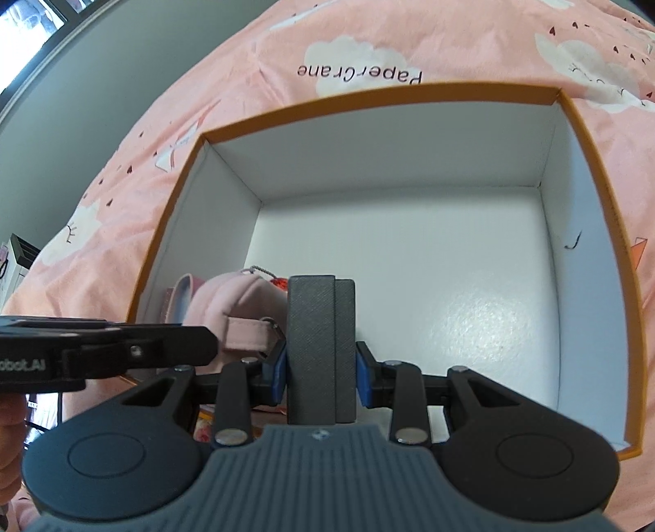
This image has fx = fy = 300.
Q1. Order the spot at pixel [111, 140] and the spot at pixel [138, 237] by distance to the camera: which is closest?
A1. The spot at pixel [138, 237] is the nearer one.

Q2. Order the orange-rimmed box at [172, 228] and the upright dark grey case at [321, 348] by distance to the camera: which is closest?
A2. The upright dark grey case is the nearer one.

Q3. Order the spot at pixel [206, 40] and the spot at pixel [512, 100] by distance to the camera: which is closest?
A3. The spot at pixel [512, 100] is the nearer one.

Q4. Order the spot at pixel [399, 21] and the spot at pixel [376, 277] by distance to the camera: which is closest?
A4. The spot at pixel [376, 277] is the nearer one.

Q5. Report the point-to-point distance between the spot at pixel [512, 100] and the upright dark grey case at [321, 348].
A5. My estimate is 194mm.

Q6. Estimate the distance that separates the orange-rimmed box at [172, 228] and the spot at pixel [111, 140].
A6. Just about 1193mm.

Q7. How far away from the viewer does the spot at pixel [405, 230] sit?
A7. Maybe 256mm.

